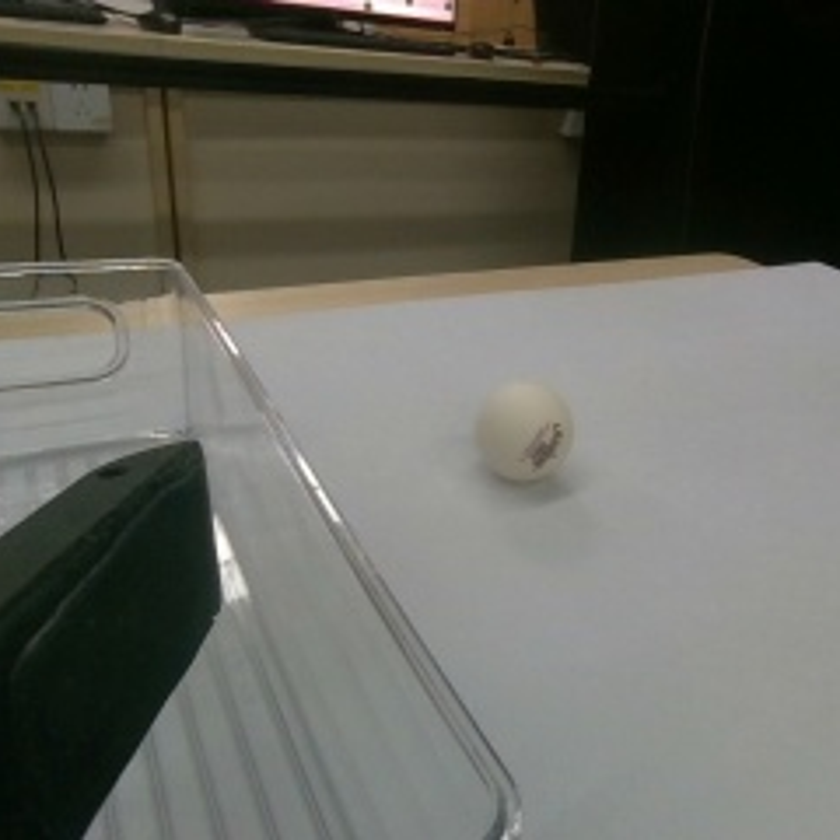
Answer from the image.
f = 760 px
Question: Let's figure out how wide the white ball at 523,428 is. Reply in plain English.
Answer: The span of the white ball at 523,428 from edge to edge is 1.5 inches.

